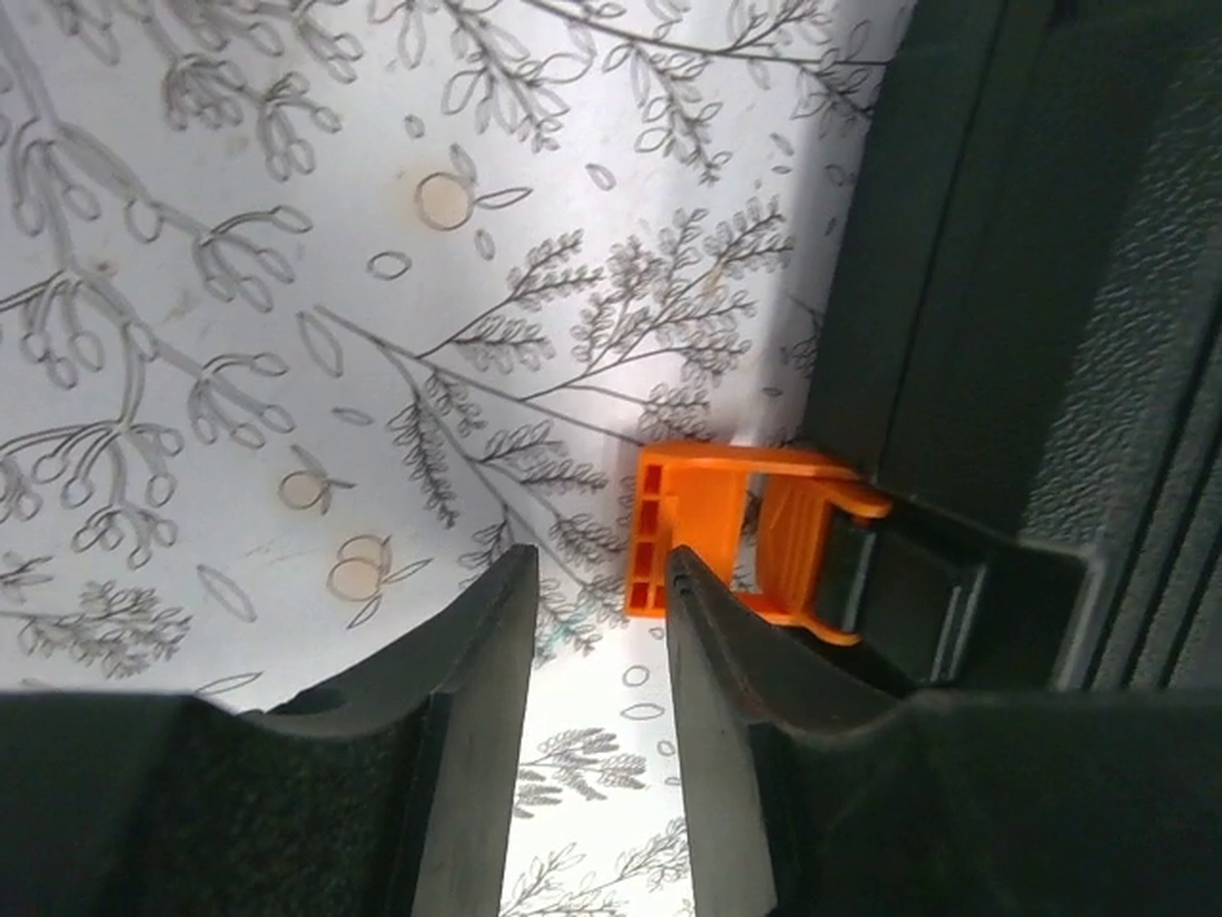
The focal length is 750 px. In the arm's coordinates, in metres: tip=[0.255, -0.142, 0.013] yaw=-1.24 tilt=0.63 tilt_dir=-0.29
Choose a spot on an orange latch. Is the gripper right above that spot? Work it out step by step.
Orange latch: pixel (690, 482)
Going straight down, the gripper lands at: (585, 547)
Error right in the image ~ 0.021 m
Error up in the image ~ 0.014 m
Image right, in the arm's axes = (cos(yaw), sin(yaw)) = (cos(-1.24), sin(-1.24)) = (0.325, -0.946)
Image up, in the arm's axes = (-sin(yaw), cos(yaw)) = (0.946, 0.325)
Move = error right * image right + error up * image up = 0.021 * (0.325, -0.946) + 0.014 * (0.946, 0.325) = (0.020, -0.015) m
New position = tip + move = (0.255, -0.142) + (0.020, -0.015) = (0.275, -0.157) m
Length of the move = sqrt(0.020**2 + (-0.015)**2) = 0.025 m
Lined up (within 0.02 m)? 0.025 >= 0.02, so no
